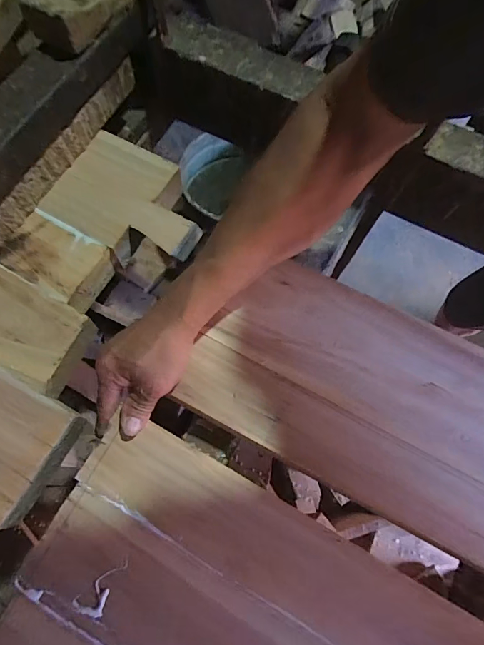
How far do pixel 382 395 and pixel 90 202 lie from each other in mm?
390

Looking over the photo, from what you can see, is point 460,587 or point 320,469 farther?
point 460,587

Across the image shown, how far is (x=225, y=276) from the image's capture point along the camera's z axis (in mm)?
357

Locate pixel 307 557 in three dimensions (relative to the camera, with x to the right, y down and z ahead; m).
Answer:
(0.057, 0.207, 0.347)

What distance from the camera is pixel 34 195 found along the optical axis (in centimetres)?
44.0

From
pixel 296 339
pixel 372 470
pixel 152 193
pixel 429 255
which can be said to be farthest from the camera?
pixel 429 255

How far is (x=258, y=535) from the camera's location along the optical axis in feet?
1.159

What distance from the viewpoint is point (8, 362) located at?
1.286 feet

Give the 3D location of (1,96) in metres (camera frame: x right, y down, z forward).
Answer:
(-0.250, -0.234, 0.401)

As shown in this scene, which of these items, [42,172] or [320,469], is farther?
[42,172]

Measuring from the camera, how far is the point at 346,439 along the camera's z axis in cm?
38.5

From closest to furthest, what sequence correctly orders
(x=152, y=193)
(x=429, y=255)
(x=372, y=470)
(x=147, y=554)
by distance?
(x=147, y=554), (x=372, y=470), (x=152, y=193), (x=429, y=255)

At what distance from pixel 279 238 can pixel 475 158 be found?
267mm

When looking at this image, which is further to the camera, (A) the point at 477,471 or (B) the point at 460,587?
(B) the point at 460,587

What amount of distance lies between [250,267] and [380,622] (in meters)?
0.323

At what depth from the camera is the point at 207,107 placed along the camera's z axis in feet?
1.702

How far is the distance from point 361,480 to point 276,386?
0.116 metres

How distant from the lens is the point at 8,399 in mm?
378

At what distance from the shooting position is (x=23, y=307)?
1.350 feet

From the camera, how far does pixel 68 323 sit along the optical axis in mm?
409

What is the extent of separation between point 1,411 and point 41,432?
0.046 metres

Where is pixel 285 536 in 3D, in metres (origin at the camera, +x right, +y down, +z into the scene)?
(0.039, 0.192, 0.354)

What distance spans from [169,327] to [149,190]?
209mm
